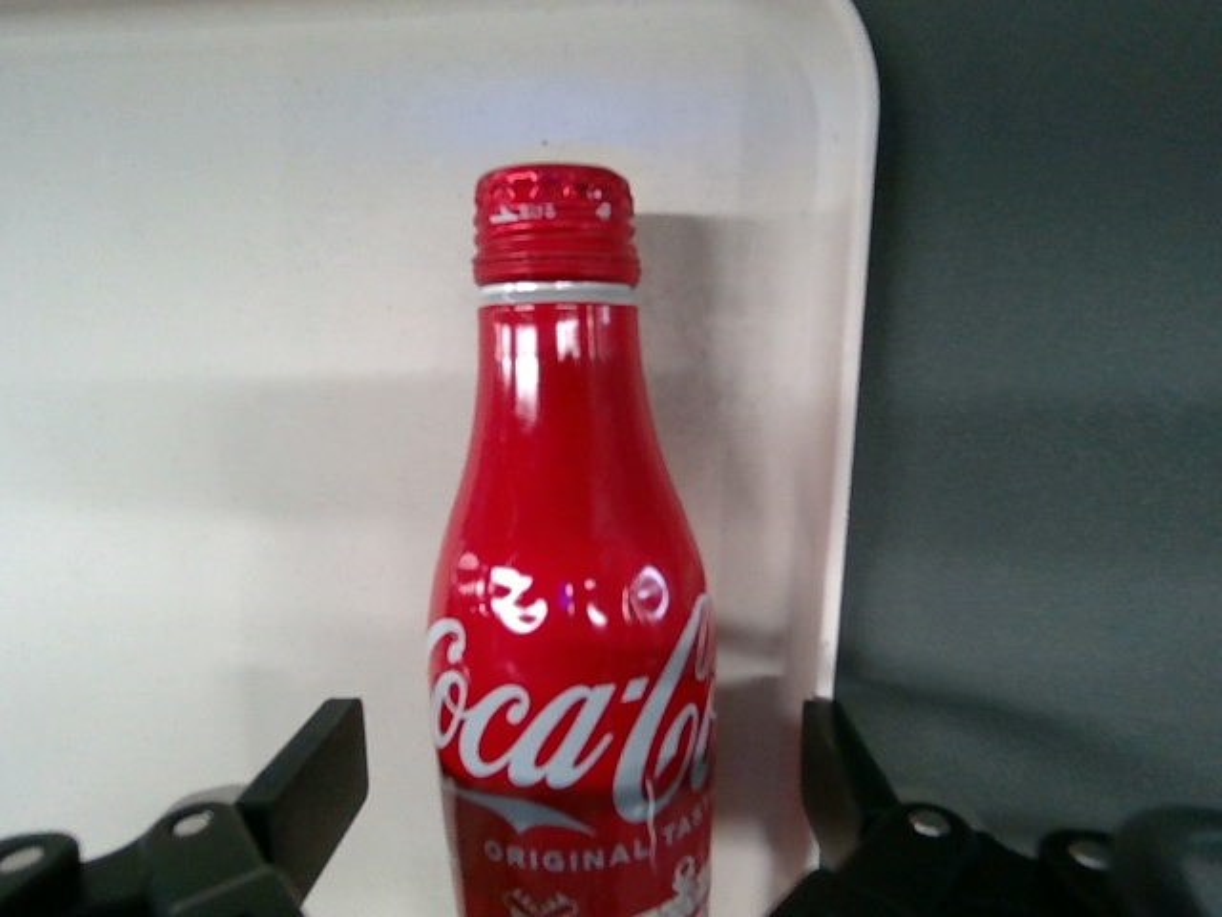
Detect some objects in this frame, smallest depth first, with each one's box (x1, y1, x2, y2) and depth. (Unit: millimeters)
red coca-cola bottle: [428, 164, 714, 917], 120 mm
white plastic tray: [0, 0, 876, 917], 182 mm

